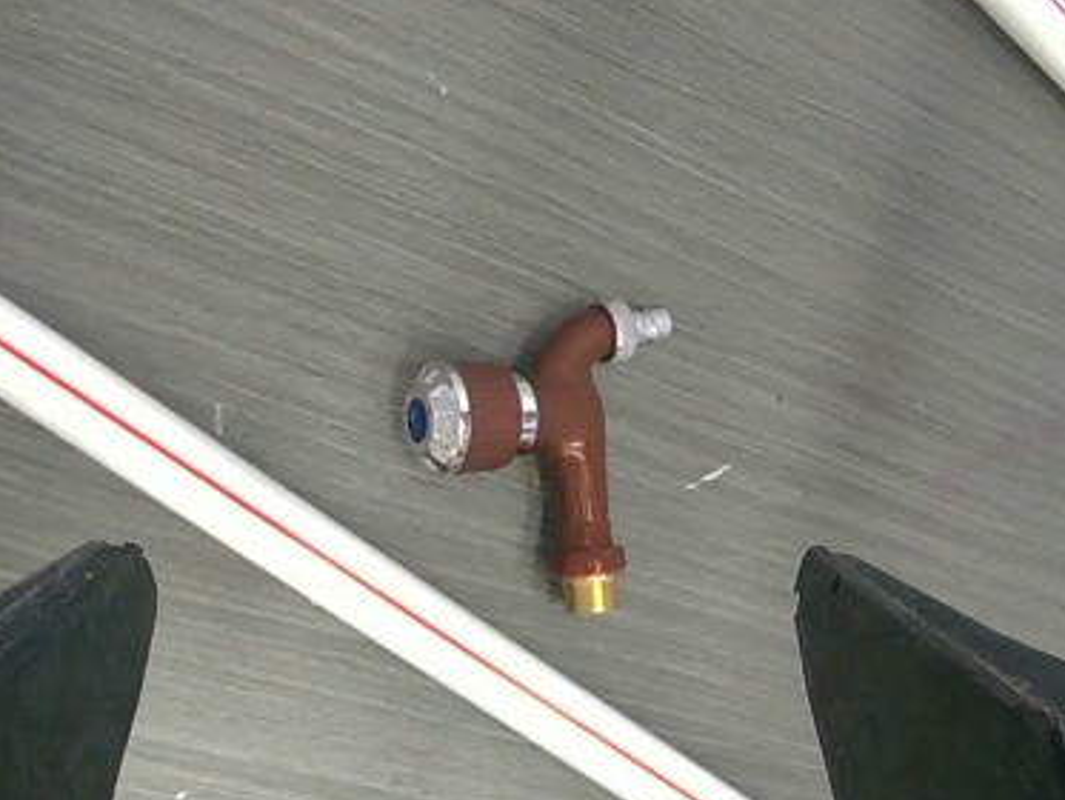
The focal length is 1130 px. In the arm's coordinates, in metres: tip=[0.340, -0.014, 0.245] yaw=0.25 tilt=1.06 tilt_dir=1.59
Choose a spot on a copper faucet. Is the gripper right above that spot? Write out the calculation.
Copper faucet: at (478, 415)
Spot straight below the gripper: (206, 574)
Error right in the image ≈ 0.078 m
Error up in the image ≈ 0.050 m
Image right, in the arm's axes = (cos(yaw), sin(yaw)) = (cos(0.25), sin(0.25)) = (0.969, 0.247)
Image up, in the arm's axes = (-sin(yaw), cos(yaw)) = (-0.247, 0.969)
Move = error right × image right + error up × image up = 0.078 × (0.969, 0.247) + 0.050 × (-0.247, 0.969) = (0.063, 0.068) m
Target = tip + move = (0.340, -0.014) + (0.063, 0.068) = (0.403, 0.054) m
Length of the move = √(0.063² + 0.068²) = 0.093 m
Lined up (within 0.02 m)? 0.093 ≥ 0.02, so no
